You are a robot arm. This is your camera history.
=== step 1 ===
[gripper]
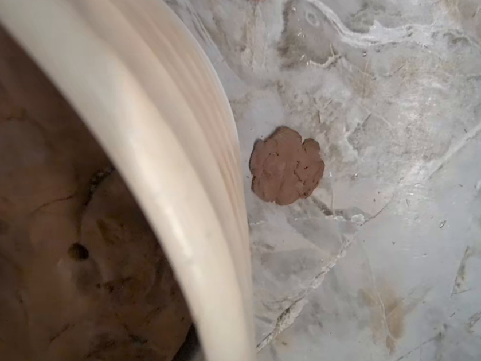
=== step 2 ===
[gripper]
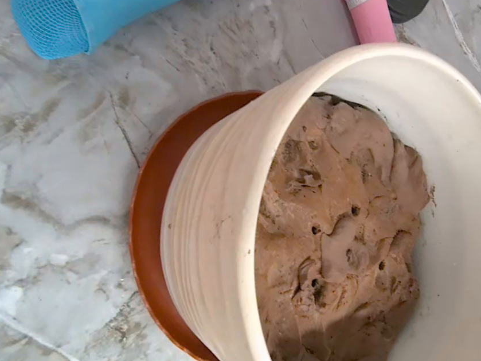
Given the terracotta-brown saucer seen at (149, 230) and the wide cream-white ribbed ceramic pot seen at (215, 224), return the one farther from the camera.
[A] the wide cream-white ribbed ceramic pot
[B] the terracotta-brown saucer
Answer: [B] the terracotta-brown saucer
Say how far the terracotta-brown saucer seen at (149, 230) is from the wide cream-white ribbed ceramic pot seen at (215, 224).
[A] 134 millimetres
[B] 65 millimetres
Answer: [A] 134 millimetres
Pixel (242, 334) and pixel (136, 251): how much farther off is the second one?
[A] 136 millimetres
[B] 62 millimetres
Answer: [A] 136 millimetres
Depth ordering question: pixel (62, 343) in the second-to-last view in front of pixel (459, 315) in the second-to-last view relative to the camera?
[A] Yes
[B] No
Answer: [A] Yes
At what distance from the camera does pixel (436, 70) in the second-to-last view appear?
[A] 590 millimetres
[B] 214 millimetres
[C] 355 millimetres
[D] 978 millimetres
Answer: [B] 214 millimetres
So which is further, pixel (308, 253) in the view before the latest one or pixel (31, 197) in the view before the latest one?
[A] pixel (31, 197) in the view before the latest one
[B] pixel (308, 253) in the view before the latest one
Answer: [B] pixel (308, 253) in the view before the latest one
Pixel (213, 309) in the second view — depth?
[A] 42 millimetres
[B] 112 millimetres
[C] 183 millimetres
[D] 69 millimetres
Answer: [C] 183 millimetres
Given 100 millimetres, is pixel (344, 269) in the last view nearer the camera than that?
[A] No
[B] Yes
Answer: [A] No
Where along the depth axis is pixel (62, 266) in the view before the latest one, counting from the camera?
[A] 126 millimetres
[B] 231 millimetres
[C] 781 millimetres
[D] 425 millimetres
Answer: [A] 126 millimetres
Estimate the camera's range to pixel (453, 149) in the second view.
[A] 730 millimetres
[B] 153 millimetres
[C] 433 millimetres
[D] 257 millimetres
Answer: [D] 257 millimetres
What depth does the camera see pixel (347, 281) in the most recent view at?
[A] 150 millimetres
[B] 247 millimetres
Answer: [B] 247 millimetres
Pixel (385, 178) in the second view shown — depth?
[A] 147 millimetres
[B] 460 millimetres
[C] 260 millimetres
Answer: [C] 260 millimetres
